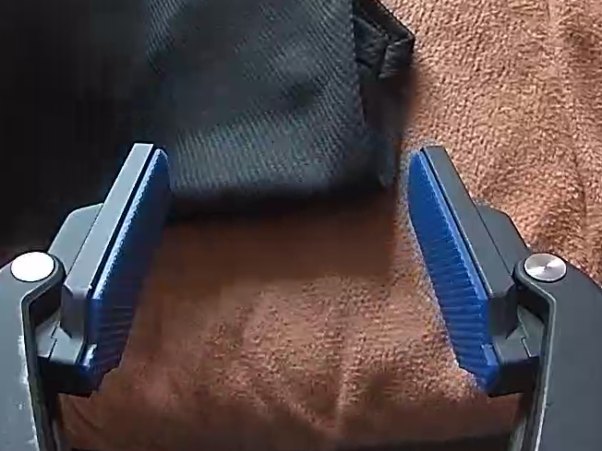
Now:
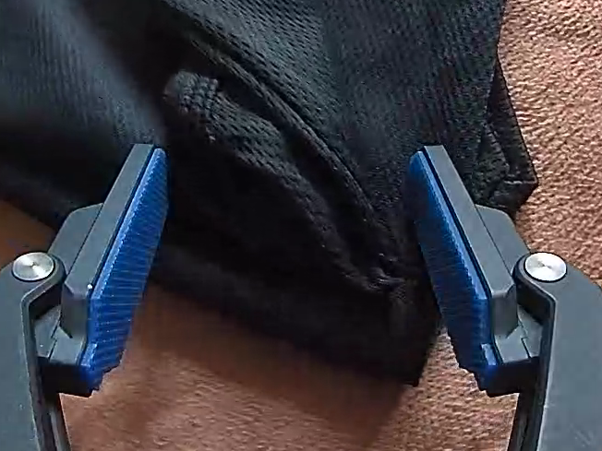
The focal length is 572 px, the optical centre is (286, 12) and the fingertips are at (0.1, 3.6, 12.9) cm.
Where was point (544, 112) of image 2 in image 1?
[411, 2]
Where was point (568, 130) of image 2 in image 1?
[431, 3]
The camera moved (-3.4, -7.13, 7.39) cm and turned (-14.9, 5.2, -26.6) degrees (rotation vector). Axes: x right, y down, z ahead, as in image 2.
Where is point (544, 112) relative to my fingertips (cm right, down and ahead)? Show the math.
In image 1: (411, 2)
Lens distortion: significant, but it mostly cancels in the depth
Corrected for the turn = (411, 2) rotated by (14.9, -5.2, 26.6) degrees = (387, -97)
Disparity in y = -97 - 112 = -209 px
Pixels from centre = -97 - 12 = -109 px
Depth = (focal length × move down - pixels from centre × move ahead) / disparity = (572 × (-7.13) - (-109) × 7.39) / (-209) = (-4078.36 - (-805.51)) / (-209) = -3272.85 / (-209) = 15.7 cm
Right of the camera ≈ 7.7 cm
Down from the camera ≈ 3.0 cm
Offset = (right, down, depth) - fingertips = (7.7, 3.0, 15.7) - (0.1, 3.6, 12.9) = (7.6, -0.6, 2.8) cm
Would the fingertips close on that exact spot? no
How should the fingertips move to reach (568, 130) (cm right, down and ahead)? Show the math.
In image 1: (431, 3)
Lens distortion: significant, but it mostly cancels in the depth
Corrected for the turn = (431, 3) rotated by (14.9, -5.2, 26.6) degrees = (404, -87)
Disparity in y = -87 - 130 = -217 px
Pixels from centre = -87 - 12 = -99 px
Depth = (focal length × move down - pixels from centre × move ahead) / disparity = (572 × (-7.13) - (-99) × 7.39) / (-217) = (-4078.36 - (-731.61)) / (-217) = -3346.75 / (-217) = 15.4 cm
Right of the camera ≈ 8.5 cm
Down from the camera ≈ 3.5 cm
Offset = (right, down, depth) - fingertips = (8.5, 3.5, 15.4) - (0.1, 3.6, 12.9) = (8.4, -0.1, 2.5) cm
Would the fingertips close on that exact spot? no
